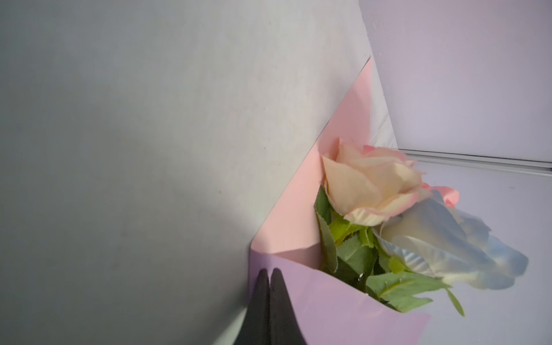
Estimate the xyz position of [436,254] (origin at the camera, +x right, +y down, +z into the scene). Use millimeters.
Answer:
(97, 47, 114)

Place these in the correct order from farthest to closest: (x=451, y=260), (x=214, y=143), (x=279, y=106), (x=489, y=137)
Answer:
(x=489, y=137) → (x=451, y=260) → (x=279, y=106) → (x=214, y=143)

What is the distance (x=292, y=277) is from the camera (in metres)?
0.11

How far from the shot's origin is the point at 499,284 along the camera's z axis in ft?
0.37

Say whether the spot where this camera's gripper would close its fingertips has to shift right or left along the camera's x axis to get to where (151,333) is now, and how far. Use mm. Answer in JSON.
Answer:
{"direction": "left", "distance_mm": 34}

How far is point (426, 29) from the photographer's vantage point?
181 millimetres

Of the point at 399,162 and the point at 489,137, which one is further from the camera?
the point at 489,137

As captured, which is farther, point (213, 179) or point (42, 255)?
point (213, 179)

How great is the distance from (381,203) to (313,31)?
0.325ft

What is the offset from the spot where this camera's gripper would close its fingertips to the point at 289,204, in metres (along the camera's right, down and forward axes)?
(0.011, -0.033, 0.012)

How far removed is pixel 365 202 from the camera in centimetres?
11.9

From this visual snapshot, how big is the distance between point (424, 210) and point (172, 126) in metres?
0.15

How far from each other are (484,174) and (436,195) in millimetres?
700

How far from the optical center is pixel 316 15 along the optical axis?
0.10m

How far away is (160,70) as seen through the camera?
0.05 m

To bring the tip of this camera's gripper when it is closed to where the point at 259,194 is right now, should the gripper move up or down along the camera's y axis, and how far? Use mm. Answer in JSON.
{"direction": "up", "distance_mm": 41}

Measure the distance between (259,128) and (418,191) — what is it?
104 mm

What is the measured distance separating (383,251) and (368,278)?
0.088 feet

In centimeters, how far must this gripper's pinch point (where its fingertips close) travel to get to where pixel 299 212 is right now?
4.0

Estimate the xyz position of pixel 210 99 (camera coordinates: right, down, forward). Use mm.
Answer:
(-20, -21, 62)

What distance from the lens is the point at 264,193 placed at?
90 mm

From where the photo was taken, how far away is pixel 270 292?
0.08 m

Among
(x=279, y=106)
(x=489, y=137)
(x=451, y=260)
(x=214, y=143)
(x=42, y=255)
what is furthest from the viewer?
(x=489, y=137)

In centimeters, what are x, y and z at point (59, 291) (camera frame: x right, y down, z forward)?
(-4.4, 2.3, 4.0)

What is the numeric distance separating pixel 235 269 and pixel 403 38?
0.24 metres

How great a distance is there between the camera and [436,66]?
23.0cm

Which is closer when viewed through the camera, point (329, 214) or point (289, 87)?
point (289, 87)
